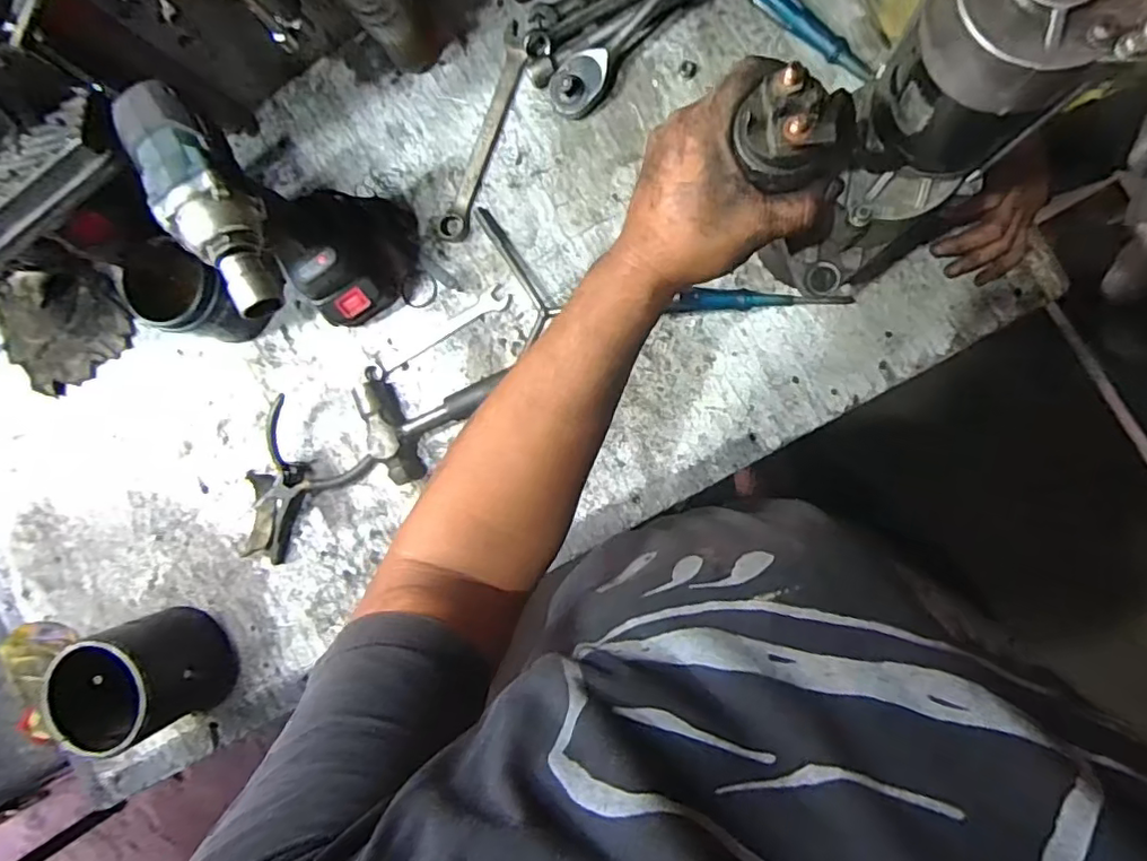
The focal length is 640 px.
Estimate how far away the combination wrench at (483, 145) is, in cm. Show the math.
Edges: (522, 37), (447, 241)
Actual size across the view ≈ 22.0 cm
Apparent size = √((522 − 447)² + (241 − 37)²) = 217 px
Distance from the camera = focal length × actual size ÷ apparent size = 640 × 22.0 ÷ 217 = 64.9 cm
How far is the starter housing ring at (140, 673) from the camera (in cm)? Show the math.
Edges: (47, 726), (229, 638)
Actual size across the view ≈ 20.2 cm
Apparent size = √((229 − 47)² + (726 − 638)²) = 202 px
Distance from the camera = focal length × actual size ÷ apparent size = 640 × 20.2 ÷ 202 = 64.0 cm
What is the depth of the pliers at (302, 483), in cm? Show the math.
Edges: (284, 395), (273, 564)
Actual size across the view ≈ 17.6 cm
Apparent size = √((284 − 273)² + (564 − 395)²) = 169 px
Distance from the camera = focal length × actual size ÷ apparent size = 640 × 17.6 ÷ 169 = 66.7 cm
